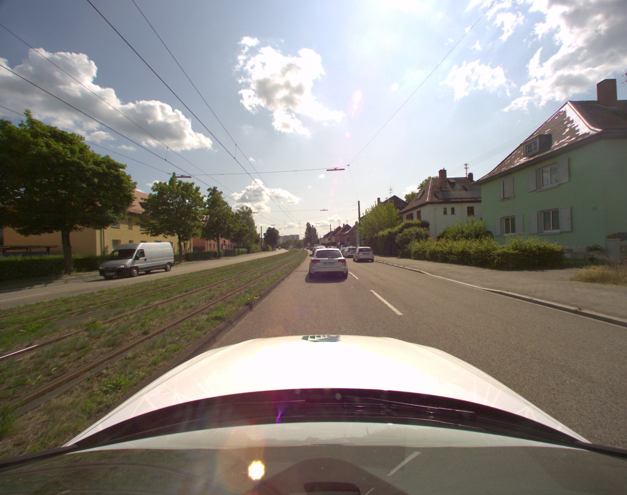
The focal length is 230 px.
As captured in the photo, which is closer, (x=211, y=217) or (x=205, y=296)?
(x=205, y=296)

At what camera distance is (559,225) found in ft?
49.5

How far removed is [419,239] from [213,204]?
117ft

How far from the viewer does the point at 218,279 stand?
10.5 metres

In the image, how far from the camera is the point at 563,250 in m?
14.7

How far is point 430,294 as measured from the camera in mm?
7309

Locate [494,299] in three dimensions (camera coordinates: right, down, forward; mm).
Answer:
(4923, 1464, 6548)

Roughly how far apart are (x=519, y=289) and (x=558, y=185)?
12569 mm

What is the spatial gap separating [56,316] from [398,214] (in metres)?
45.0

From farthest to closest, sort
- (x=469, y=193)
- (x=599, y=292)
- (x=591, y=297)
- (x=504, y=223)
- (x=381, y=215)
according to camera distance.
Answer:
1. (x=381, y=215)
2. (x=469, y=193)
3. (x=504, y=223)
4. (x=599, y=292)
5. (x=591, y=297)

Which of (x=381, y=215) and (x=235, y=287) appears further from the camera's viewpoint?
(x=381, y=215)

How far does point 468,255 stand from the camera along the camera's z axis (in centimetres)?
1523

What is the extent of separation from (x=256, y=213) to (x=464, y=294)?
4590 cm

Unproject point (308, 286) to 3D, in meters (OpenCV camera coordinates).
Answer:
(-0.38, 1.68, 9.82)

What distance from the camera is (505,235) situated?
755 inches

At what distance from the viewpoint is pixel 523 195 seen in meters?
17.4

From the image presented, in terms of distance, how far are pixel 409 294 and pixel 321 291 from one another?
9.29 feet

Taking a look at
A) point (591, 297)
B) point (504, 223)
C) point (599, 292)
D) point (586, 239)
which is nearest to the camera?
point (591, 297)

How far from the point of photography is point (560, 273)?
32.9ft

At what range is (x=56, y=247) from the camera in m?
24.2

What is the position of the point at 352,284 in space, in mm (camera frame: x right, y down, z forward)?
(1422, 1523, 9533)

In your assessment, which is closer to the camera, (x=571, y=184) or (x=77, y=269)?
(x=571, y=184)

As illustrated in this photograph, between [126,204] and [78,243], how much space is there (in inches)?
481
